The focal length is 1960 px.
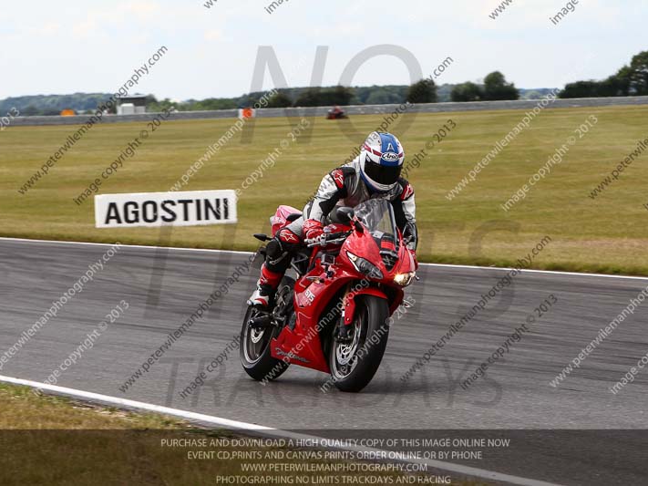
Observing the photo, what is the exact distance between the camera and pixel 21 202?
192 ft

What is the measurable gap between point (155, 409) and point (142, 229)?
1208 inches

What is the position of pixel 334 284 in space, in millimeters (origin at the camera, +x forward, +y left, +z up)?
(14320, -80, -299)

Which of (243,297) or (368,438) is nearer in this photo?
(368,438)

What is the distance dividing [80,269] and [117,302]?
5.91m

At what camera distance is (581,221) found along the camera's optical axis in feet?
151

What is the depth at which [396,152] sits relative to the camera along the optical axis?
14263 mm

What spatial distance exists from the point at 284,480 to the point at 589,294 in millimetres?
15981

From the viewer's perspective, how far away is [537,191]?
56.7 metres

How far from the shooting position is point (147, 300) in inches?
972

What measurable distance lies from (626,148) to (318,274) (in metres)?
59.4

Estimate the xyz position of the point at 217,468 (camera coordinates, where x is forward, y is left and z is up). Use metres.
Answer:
(10.43, 0.57, -1.20)

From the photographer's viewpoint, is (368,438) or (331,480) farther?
(368,438)

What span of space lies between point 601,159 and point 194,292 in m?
43.9

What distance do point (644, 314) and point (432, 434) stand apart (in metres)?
10.7

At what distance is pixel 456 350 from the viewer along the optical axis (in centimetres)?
1835

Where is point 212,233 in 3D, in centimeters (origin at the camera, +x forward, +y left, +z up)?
(4167, 236, 19)

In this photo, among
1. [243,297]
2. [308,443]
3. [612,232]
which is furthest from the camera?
[612,232]

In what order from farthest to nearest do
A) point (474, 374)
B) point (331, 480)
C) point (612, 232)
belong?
point (612, 232), point (474, 374), point (331, 480)

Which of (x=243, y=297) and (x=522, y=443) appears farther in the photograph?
(x=243, y=297)

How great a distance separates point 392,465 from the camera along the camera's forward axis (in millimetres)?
10857

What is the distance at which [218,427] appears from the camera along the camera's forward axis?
12.7 m

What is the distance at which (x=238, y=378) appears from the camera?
16270 mm
